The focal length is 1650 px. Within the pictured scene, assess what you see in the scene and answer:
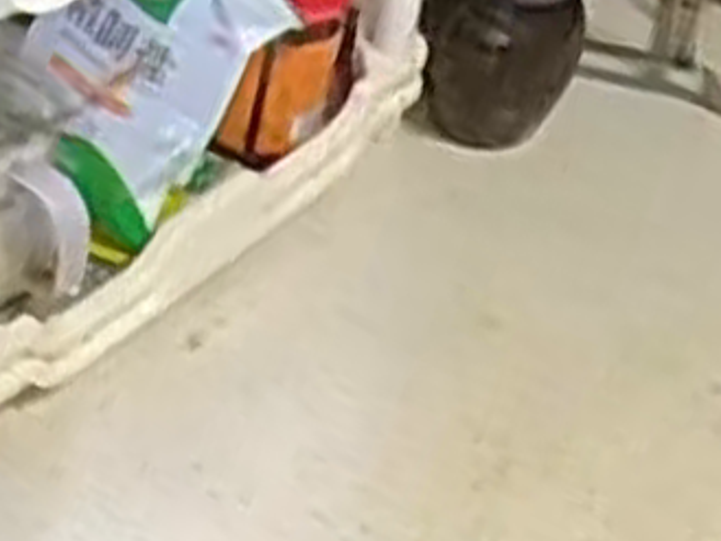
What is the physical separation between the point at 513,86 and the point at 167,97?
22.0cm

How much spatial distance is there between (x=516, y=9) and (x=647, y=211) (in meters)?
0.130

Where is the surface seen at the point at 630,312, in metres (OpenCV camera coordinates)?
(0.137, 0.021, 0.839)

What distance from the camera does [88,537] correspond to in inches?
28.29

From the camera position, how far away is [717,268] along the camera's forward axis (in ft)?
2.847

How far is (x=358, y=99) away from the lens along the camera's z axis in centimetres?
84.8

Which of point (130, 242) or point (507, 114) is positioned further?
point (507, 114)

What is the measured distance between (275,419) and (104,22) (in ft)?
0.656

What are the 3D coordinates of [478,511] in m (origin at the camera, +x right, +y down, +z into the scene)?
(0.053, 0.109, 0.749)

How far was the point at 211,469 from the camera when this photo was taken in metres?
0.747

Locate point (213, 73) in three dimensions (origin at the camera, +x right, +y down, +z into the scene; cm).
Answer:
(-6.8, -9.1, 75.8)

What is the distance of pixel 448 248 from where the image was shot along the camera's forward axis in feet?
2.805

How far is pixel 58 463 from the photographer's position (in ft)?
2.447

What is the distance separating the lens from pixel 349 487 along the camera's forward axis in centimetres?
74.5

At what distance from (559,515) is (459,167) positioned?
22.7 cm

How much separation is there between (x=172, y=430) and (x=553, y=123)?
0.996ft

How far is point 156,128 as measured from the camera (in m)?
0.771

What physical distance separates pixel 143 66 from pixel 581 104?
0.301 m

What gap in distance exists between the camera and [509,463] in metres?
0.768
